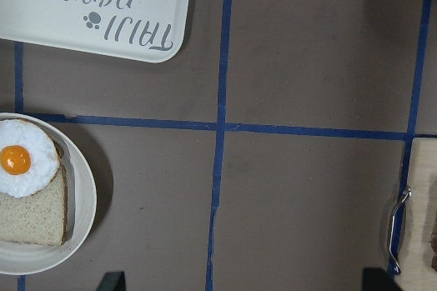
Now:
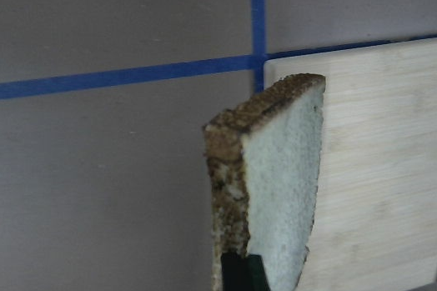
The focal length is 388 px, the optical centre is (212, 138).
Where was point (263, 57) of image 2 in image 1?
[413, 135]
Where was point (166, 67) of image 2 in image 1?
[358, 132]
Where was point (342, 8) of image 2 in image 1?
out of view
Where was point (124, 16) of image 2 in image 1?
[344, 103]
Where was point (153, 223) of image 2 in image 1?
[330, 220]
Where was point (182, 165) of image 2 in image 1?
[354, 188]
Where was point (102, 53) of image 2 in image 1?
[328, 119]
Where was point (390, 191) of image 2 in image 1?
out of view
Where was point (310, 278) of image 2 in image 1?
[423, 286]
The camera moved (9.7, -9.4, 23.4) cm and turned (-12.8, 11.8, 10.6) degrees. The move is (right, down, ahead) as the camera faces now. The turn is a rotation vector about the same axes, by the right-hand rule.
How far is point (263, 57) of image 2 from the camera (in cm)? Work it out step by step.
In image 1: (413, 135)
Lens distortion: small
Without the rotation = (413, 135) rotated by (12.8, -11.8, -10.6) degrees = (314, 22)
Parallax in x = 314 - 263 = 51 px
Pixels from centre = 314 - 212 = 102 px
Depth = (focal length · move right - pixels from centre · move ahead) / parallax = (388 · 9.7 - 102 · 23.4) / 51 = (3763.6 - 2386.8) / 51 = 1376.8 / 51 = 27.0 cm
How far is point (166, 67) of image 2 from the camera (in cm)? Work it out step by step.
In image 1: (358, 132)
Lens distortion: small
Without the rotation = (358, 132) rotated by (12.8, -11.8, -10.6) degrees = (264, 27)
Parallax in x = 264 - 166 = 98 px
Pixels from centre = 264 - 212 = 52 px
Depth = (focal length · move right - pixels from centre · move ahead) / parallax = (388 · 9.7 - 52 · 23.4) / 98 = (3763.6 - 1216.8) / 98 = 2546.8 / 98 = 26.0 cm
